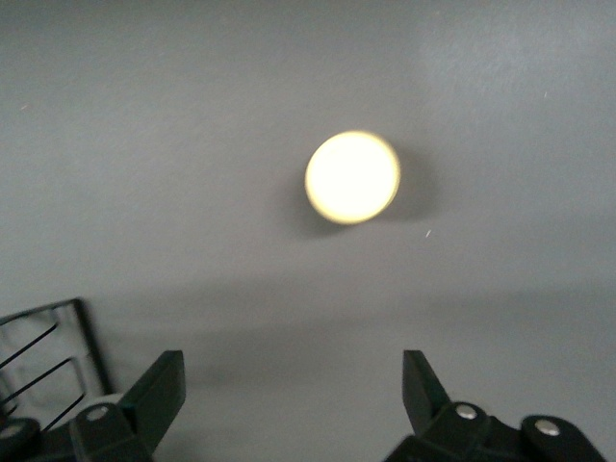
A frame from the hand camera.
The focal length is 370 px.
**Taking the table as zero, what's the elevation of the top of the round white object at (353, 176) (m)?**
Roughly 0.085 metres

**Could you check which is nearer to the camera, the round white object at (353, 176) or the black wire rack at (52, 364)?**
The round white object

